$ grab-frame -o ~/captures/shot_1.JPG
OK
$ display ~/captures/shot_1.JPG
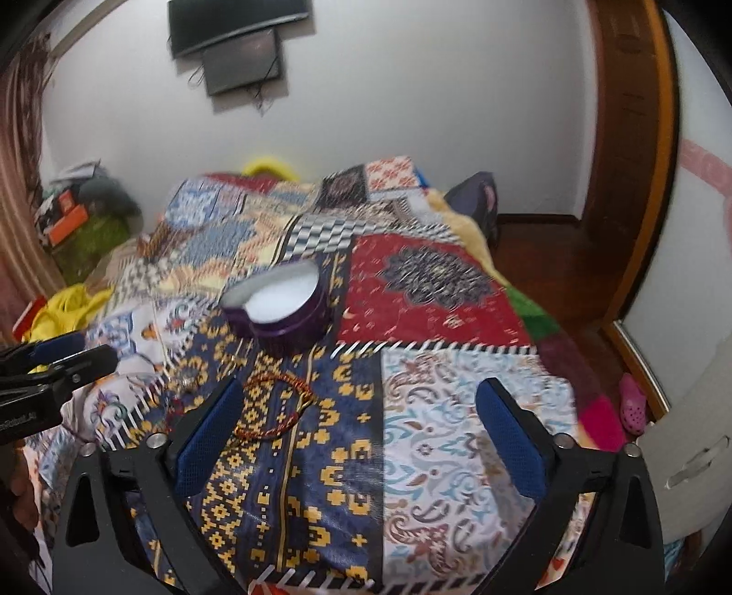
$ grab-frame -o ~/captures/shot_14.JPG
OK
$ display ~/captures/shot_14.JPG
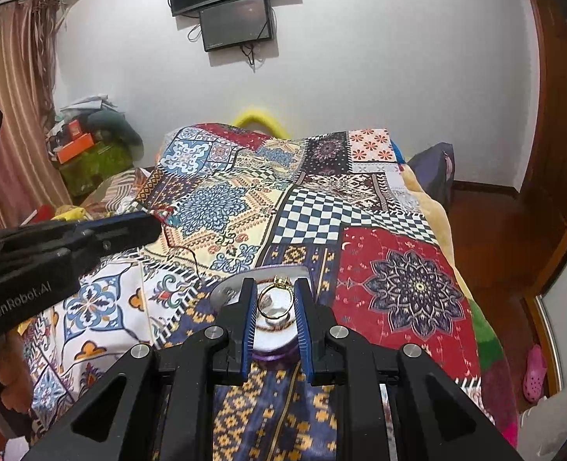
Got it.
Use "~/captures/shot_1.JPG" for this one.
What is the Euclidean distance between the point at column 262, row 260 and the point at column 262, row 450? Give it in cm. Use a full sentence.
Measured point to point, the point at column 262, row 260 and the point at column 262, row 450 are 25.2 cm apart.
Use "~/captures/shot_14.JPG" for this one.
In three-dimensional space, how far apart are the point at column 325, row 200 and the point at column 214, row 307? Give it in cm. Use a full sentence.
The direct distance between the point at column 325, row 200 and the point at column 214, row 307 works out to 24.6 cm.
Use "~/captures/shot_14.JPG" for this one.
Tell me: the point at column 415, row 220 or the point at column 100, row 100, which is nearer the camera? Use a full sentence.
Between the point at column 415, row 220 and the point at column 100, row 100, the one that comes first in depth is the point at column 415, row 220.
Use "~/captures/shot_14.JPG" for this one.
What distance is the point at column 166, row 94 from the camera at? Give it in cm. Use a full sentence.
The point at column 166, row 94 sits 126.8 cm from the camera.
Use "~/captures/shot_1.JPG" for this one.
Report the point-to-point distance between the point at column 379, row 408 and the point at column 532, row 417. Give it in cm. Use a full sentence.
In the real scene, the point at column 379, row 408 and the point at column 532, row 417 are separated by 10.0 cm, point to point.
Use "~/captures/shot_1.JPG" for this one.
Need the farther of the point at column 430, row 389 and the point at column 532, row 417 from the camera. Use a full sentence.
Between the point at column 430, row 389 and the point at column 532, row 417, the greater distance from the camera belongs to the point at column 430, row 389.
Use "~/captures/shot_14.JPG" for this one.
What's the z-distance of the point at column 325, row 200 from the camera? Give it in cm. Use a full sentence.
Relative to the camera, the point at column 325, row 200 sits at a depth of 37.8 cm.
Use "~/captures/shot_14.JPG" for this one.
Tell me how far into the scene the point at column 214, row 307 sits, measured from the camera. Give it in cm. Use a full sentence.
The camera sees the point at column 214, row 307 at a depth of 20.4 cm.
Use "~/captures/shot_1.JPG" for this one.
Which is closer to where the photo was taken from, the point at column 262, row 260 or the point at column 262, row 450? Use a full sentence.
Of the point at column 262, row 260 and the point at column 262, row 450, the camera is closer to the point at column 262, row 450.
